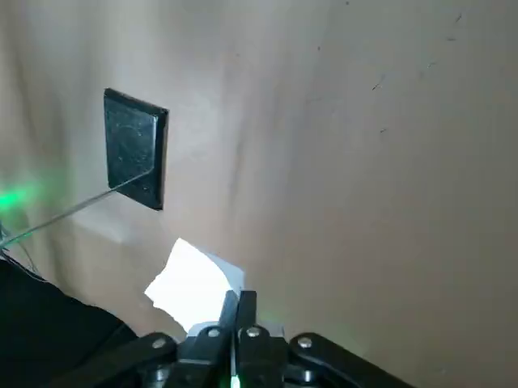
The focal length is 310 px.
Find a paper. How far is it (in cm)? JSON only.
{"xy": [193, 280], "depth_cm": 17.3}
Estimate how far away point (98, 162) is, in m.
0.654
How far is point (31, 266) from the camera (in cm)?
100.4
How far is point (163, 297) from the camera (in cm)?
17.9
